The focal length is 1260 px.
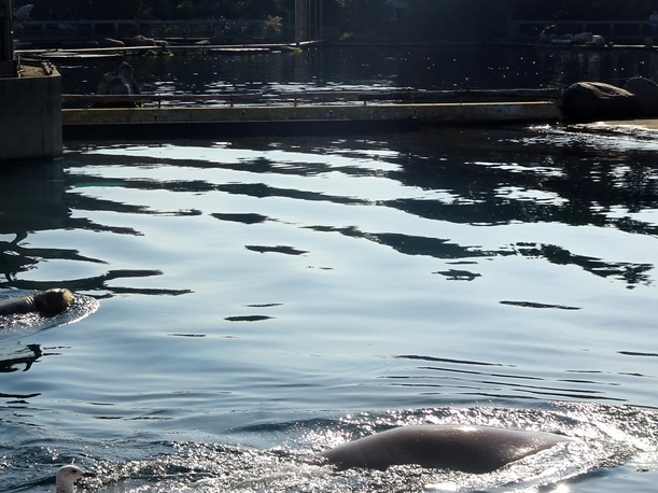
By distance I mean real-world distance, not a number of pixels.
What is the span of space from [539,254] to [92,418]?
7.19m

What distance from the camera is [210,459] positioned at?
811cm

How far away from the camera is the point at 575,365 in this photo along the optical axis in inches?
399

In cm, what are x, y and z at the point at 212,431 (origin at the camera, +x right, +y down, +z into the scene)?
(-80, 126, 864)

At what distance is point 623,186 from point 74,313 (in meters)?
10.7

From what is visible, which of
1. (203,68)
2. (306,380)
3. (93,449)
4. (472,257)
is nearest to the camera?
(93,449)

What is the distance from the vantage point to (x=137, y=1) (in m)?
76.7

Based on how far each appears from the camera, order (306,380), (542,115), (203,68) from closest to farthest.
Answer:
(306,380)
(542,115)
(203,68)

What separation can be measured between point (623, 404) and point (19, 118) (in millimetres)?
13409

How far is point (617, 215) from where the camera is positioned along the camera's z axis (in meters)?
17.3

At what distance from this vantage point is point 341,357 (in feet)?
34.2

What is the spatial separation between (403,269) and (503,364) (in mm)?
3862

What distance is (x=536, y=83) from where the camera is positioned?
146 ft

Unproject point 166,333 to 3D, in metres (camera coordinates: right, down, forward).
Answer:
(-1.45, 0.77, 11.21)

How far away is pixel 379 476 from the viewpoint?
7814 mm

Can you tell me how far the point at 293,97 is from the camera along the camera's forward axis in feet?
97.3

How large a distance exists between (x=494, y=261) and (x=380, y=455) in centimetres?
663

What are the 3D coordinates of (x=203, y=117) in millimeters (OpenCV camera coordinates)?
(-2702, -2761, 26911)

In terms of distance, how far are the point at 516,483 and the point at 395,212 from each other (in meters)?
10.1

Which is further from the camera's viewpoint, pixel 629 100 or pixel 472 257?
pixel 629 100

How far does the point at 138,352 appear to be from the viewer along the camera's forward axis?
34.8 ft

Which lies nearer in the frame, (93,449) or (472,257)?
(93,449)

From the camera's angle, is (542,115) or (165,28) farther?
(165,28)
